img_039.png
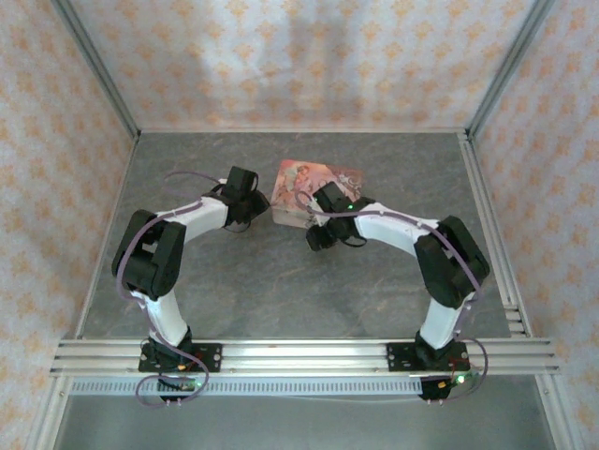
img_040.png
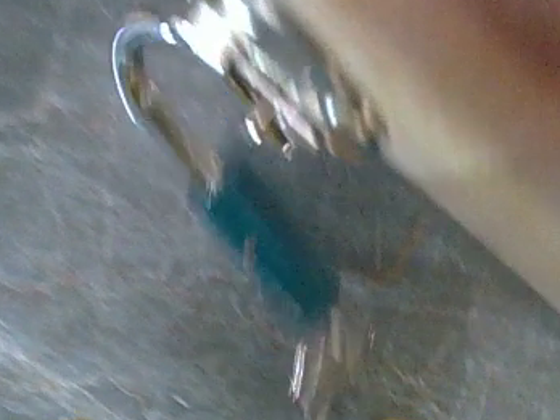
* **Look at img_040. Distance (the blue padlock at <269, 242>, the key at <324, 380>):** 3.0 centimetres
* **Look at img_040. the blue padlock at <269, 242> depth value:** 12.7 centimetres
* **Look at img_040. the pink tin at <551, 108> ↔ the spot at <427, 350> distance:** 5.1 centimetres
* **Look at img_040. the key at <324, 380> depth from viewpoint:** 12.8 centimetres
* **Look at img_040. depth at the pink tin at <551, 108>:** 12.0 centimetres
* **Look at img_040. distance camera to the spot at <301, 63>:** 12.4 centimetres
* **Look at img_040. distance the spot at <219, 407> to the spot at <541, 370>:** 6.4 centimetres
